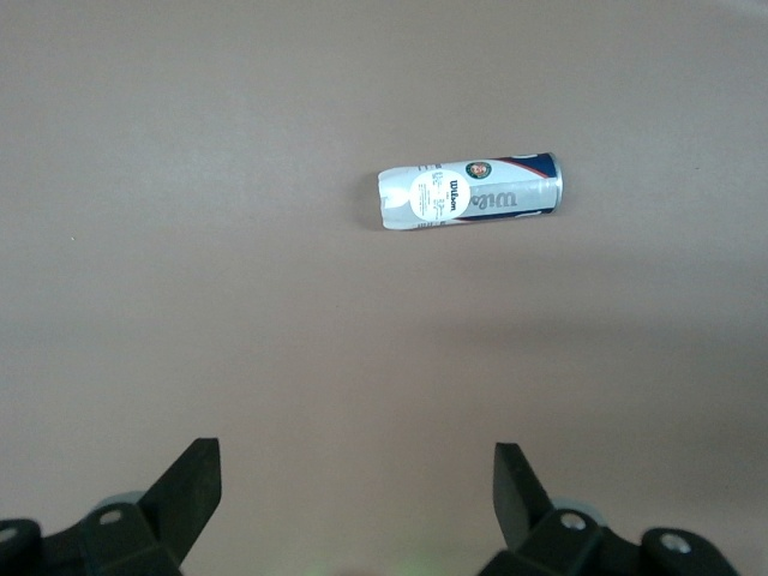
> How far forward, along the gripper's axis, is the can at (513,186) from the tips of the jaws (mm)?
388 millimetres from the fingertips.
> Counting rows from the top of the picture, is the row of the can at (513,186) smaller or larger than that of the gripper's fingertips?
The row number is smaller for the can at (513,186).
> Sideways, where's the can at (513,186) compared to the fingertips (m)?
Something like 0.15 metres to the right.
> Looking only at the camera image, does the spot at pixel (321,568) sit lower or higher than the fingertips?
In the camera image, the spot at pixel (321,568) appears lower than the fingertips.
